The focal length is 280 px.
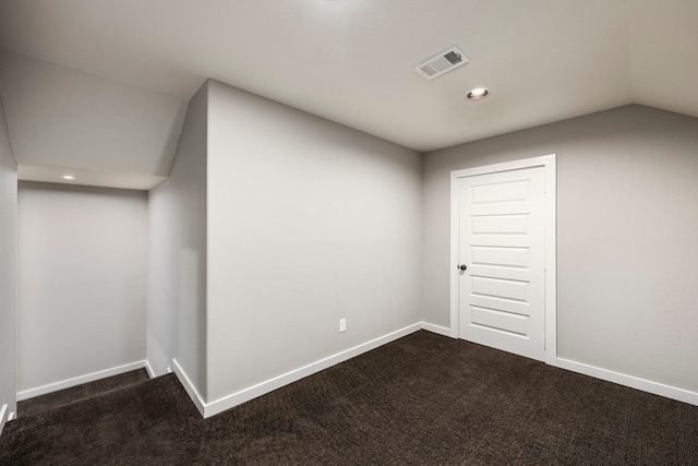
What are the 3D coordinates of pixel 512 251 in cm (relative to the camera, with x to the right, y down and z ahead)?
(183, 21, 319)

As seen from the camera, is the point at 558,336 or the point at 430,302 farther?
the point at 430,302

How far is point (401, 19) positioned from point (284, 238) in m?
1.76

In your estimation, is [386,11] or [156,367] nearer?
[386,11]

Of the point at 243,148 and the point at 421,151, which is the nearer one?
the point at 243,148

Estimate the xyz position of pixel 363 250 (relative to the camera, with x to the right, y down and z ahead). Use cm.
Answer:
(17, 20, 322)

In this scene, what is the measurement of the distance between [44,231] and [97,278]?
0.79 metres

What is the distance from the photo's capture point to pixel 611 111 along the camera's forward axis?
258 cm

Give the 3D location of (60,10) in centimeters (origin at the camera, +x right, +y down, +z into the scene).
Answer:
(-148, -114, 146)

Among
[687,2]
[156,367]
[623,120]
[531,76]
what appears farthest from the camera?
[156,367]

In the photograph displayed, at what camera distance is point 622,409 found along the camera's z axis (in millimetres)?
2158

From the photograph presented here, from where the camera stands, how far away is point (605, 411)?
2133 mm

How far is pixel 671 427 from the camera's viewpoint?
77.4 inches

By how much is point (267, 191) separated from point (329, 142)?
89 cm

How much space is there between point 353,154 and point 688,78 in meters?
2.46

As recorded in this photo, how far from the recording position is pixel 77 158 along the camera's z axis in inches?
92.7

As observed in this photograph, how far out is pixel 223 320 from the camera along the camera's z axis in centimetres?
215

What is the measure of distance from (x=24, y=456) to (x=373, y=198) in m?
3.25

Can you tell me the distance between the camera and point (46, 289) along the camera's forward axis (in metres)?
3.47

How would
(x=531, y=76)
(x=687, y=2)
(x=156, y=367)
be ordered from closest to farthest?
(x=687, y=2), (x=531, y=76), (x=156, y=367)

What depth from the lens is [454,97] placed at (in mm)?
2375

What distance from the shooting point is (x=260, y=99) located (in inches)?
93.5

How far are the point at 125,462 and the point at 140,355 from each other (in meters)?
3.08
